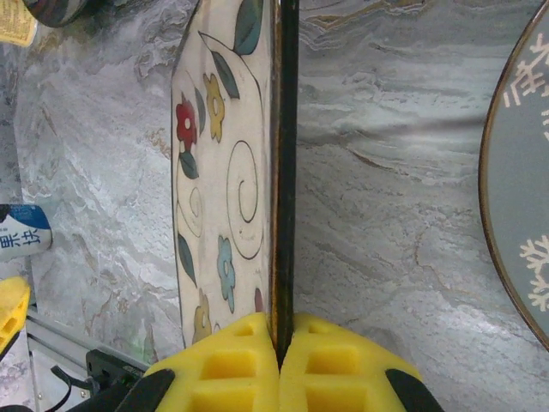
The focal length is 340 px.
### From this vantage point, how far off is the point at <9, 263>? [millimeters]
approximately 497 mm

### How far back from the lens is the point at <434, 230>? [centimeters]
approximately 16.5 cm

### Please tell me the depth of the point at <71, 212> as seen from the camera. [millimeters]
approximately 390 mm

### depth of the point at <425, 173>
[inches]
approximately 6.5 in

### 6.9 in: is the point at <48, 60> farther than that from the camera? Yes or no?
yes

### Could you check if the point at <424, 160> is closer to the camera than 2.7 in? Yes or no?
no

